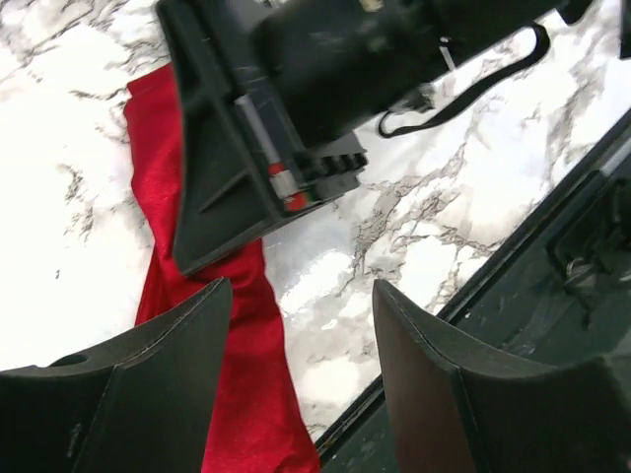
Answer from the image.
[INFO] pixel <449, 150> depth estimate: 29.4cm
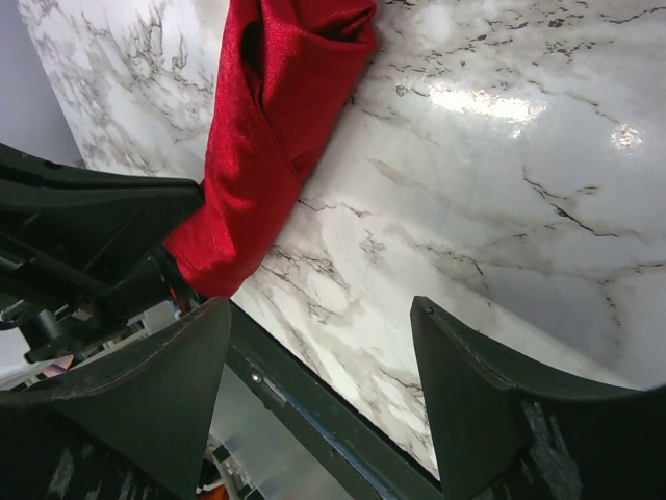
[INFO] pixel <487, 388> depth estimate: 7.4cm
